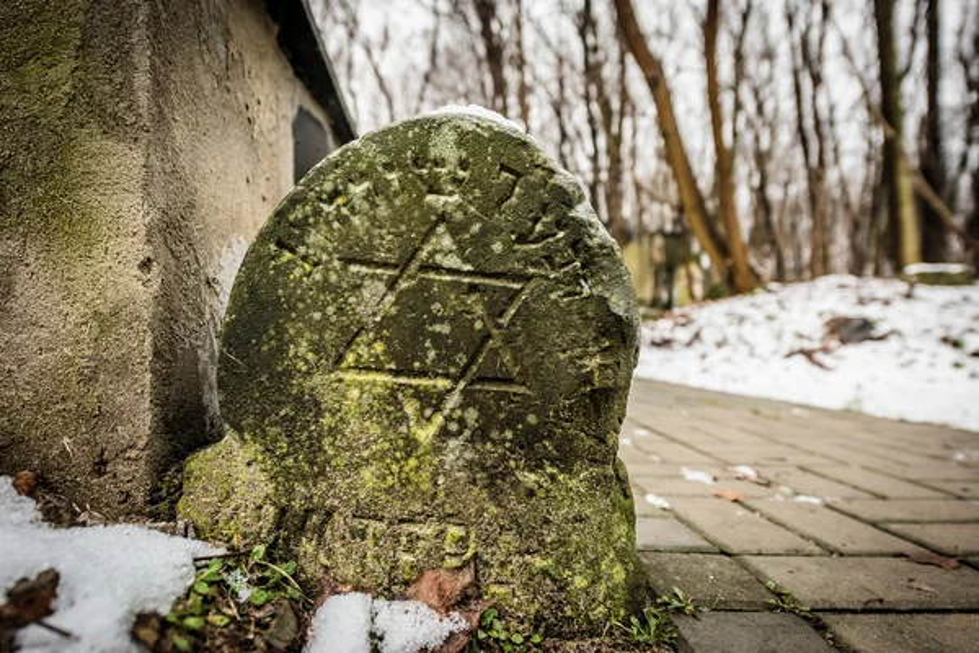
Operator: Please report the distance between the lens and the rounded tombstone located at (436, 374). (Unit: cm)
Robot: Maybe 63.2 centimetres.
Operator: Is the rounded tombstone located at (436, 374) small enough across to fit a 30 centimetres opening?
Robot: No
